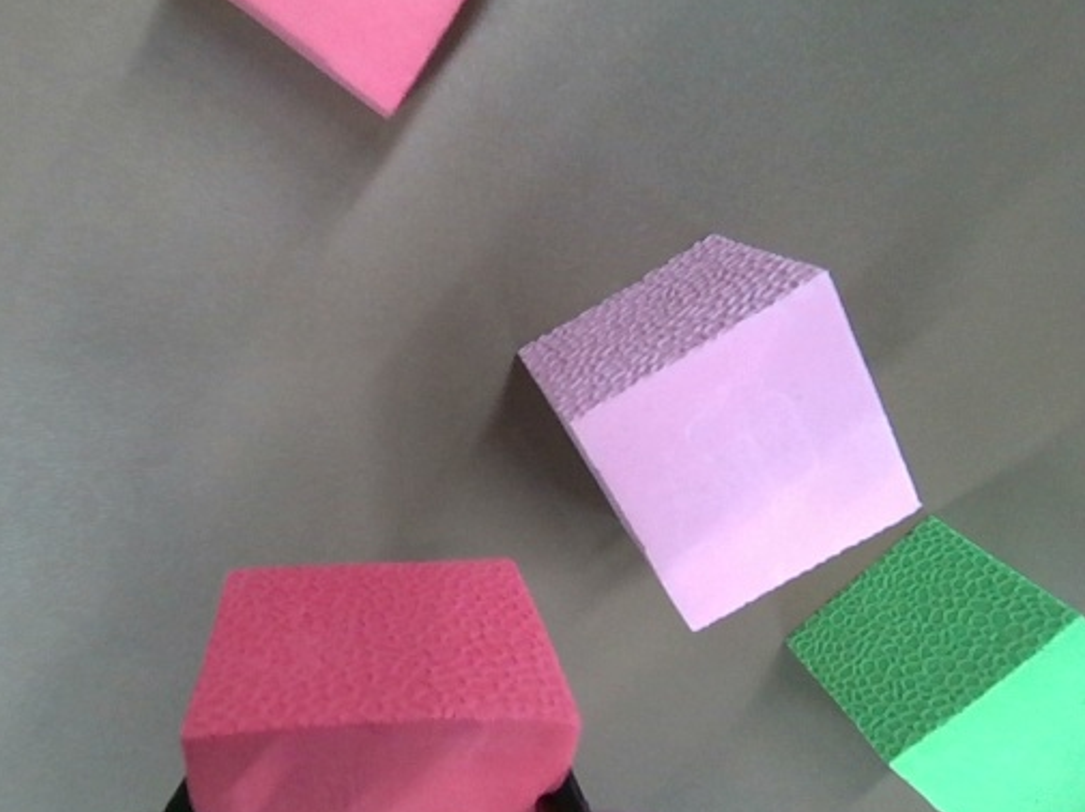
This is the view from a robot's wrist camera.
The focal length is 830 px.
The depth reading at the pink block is 7 inches.
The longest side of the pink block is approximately 3 inches.
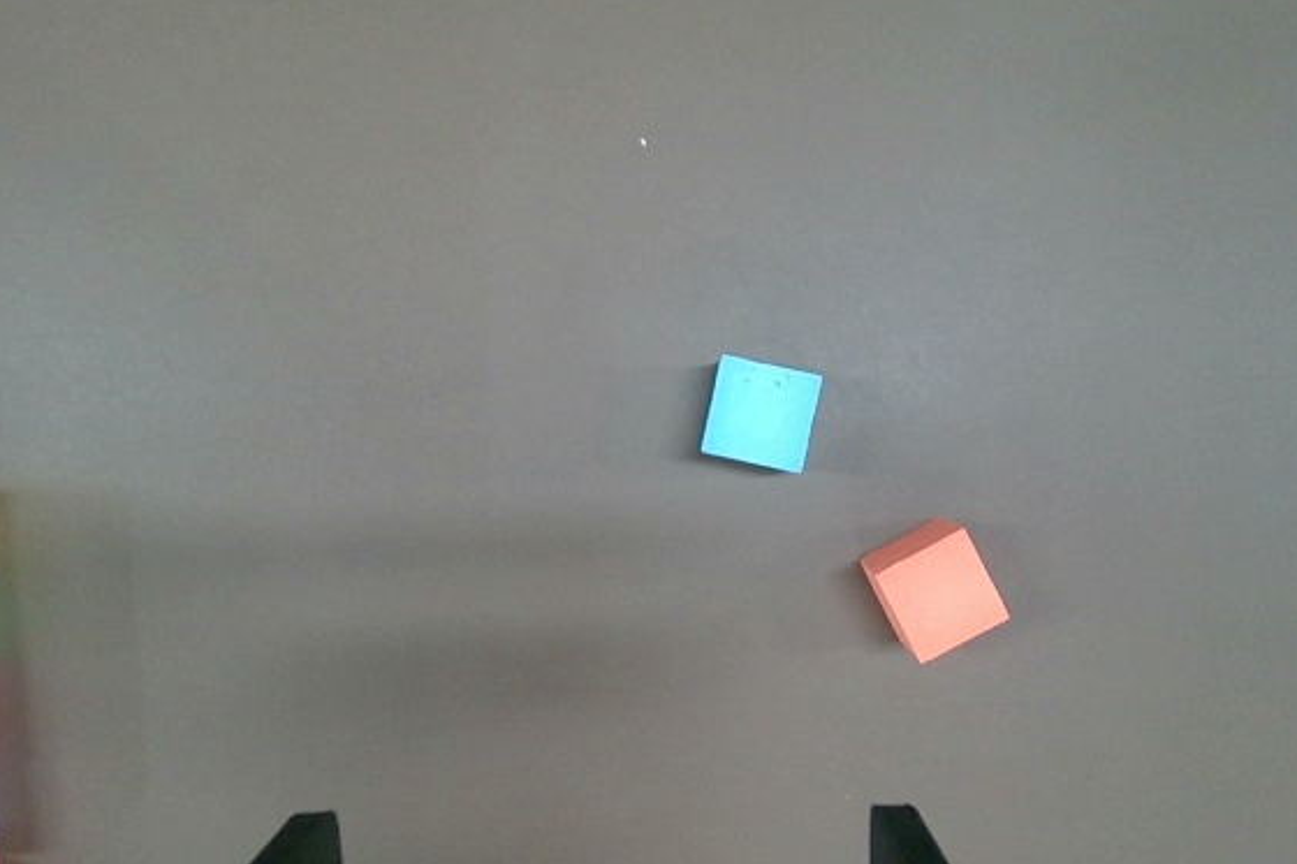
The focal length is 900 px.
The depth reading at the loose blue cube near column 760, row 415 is 21 inches.
